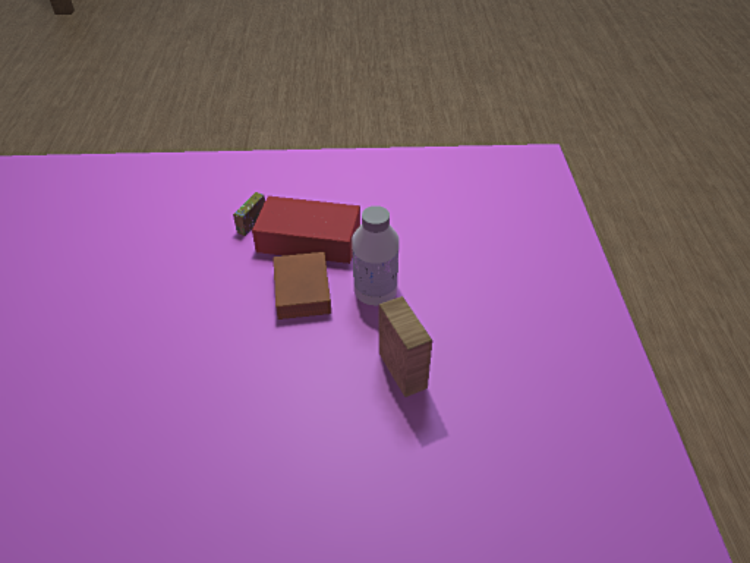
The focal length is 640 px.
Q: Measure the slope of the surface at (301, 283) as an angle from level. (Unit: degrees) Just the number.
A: 0
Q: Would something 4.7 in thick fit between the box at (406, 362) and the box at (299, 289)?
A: No
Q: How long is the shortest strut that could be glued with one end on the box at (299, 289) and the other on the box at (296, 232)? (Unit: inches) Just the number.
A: 0.3
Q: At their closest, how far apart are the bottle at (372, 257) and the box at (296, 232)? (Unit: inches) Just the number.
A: 1.1
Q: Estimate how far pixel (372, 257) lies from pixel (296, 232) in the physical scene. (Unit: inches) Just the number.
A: 5.3
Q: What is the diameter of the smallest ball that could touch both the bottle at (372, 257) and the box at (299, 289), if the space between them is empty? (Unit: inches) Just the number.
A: 1.2
